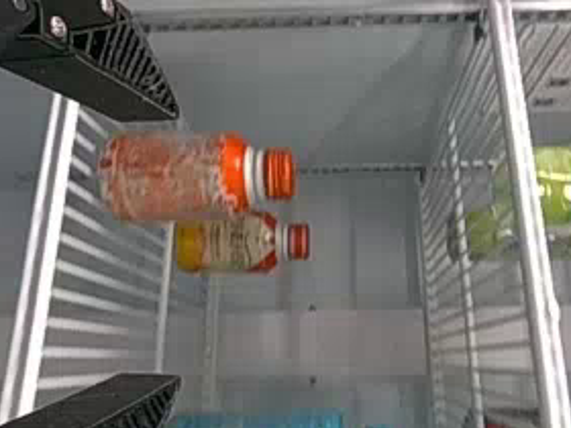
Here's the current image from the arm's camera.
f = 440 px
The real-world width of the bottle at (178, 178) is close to 56 mm.
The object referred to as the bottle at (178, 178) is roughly 131 mm long.
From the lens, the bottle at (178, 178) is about 297 mm away.
